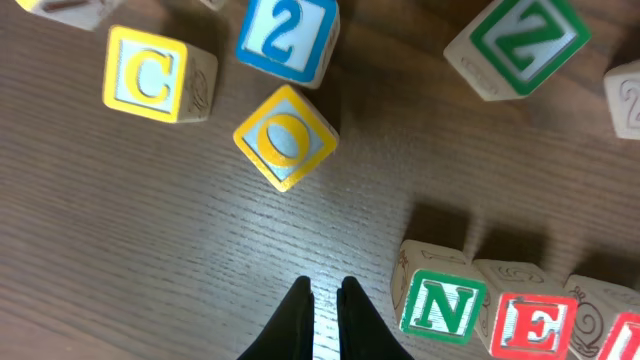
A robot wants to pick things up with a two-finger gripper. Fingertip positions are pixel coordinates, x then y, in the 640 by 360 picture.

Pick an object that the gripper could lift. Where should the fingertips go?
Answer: [[162, 151], [186, 2]]

